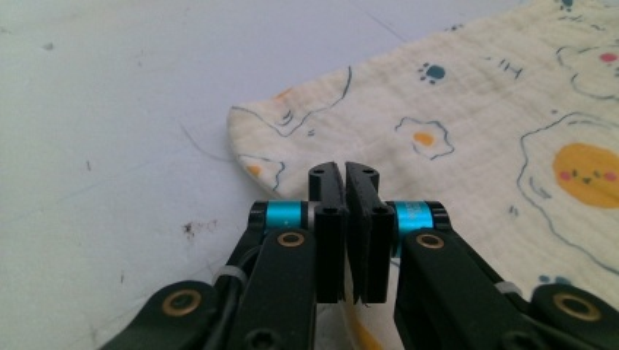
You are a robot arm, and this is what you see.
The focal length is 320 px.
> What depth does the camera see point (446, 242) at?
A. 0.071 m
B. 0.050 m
A.
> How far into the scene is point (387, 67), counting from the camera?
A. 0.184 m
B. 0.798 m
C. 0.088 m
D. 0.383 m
A.
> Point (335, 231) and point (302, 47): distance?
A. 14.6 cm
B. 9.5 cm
A.
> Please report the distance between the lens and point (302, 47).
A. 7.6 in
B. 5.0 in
A.
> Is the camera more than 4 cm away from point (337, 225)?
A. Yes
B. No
A.
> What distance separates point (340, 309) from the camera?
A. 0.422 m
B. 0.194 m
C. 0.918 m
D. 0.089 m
D.
